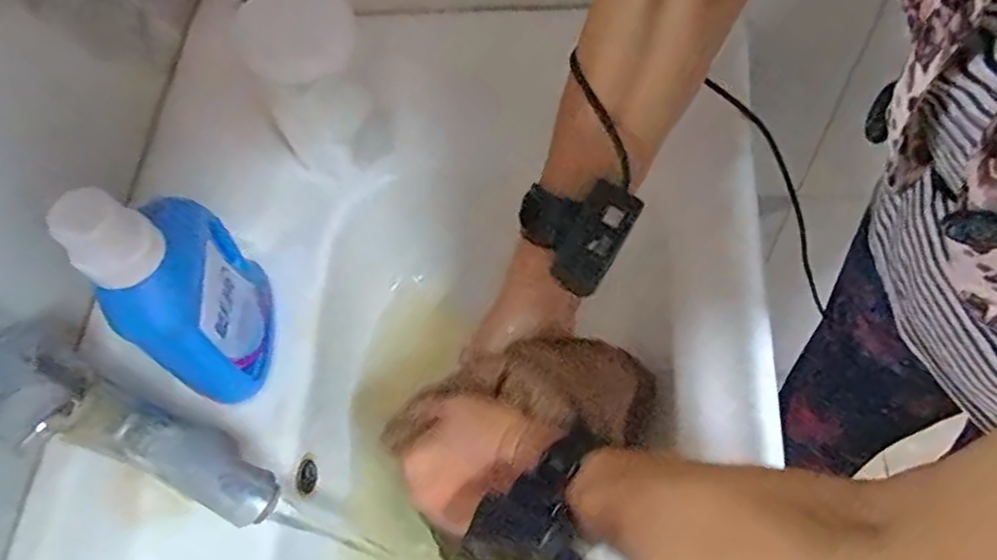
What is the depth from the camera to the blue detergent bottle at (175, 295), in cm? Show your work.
Edge pixels: (74, 189), (252, 397)
True size across the line of sight ≈ 17.9 cm
Apparent size = √((252 - 74)² + (397 - 189)²) = 274 px
Focal length ≈ 650 px
Depth = focal length × true size / apparent size = 650 × 17.9 / 274 = 42.5 cm
